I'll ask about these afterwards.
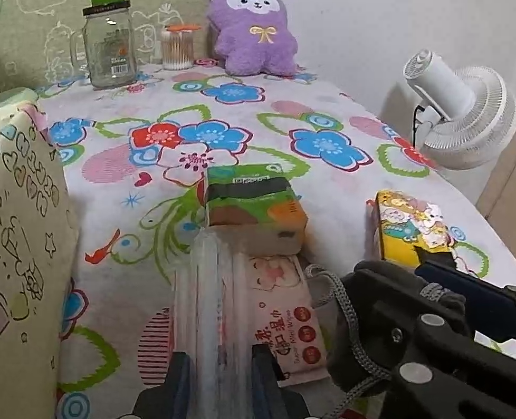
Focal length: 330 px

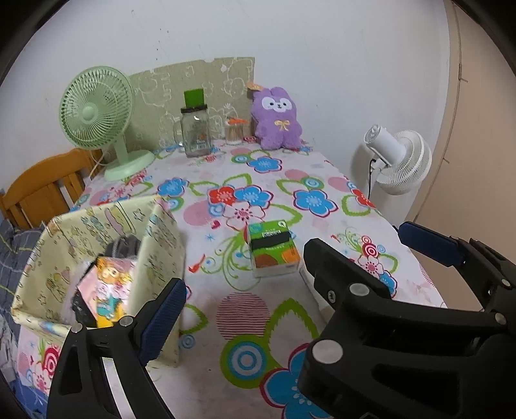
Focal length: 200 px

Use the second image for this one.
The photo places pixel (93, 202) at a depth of 0.357 metres.
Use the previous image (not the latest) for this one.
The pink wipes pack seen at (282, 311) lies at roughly 0.150 metres from the camera.
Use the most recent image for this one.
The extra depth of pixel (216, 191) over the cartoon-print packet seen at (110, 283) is 0.238 metres.
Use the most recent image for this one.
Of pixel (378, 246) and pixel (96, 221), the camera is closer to pixel (96, 221).
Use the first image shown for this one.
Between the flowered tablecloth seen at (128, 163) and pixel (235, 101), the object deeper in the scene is pixel (235, 101).
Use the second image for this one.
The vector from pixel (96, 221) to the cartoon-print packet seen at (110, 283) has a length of 0.102 metres.
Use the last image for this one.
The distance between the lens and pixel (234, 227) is 0.296 metres.
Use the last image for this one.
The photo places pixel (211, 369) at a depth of 0.149 metres.
